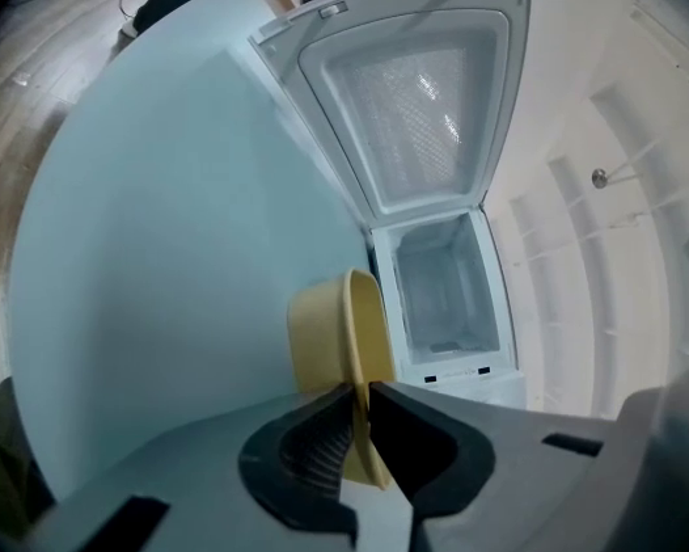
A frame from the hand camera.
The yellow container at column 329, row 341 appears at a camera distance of 118mm.
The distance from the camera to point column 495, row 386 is 259mm.
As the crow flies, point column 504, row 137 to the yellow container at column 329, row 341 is 325mm.
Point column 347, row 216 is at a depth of 324mm.
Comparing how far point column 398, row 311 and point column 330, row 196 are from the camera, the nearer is point column 330, row 196.
